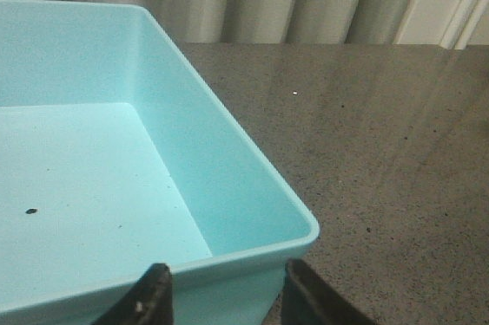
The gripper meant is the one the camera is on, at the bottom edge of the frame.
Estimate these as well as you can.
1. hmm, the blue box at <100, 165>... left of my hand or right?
Looks like left.
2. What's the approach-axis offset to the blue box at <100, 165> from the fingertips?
It's 25.9 centimeters.
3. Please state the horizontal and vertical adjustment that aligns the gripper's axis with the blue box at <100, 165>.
You'd move 10.6 centimeters left and 3.7 centimeters down.
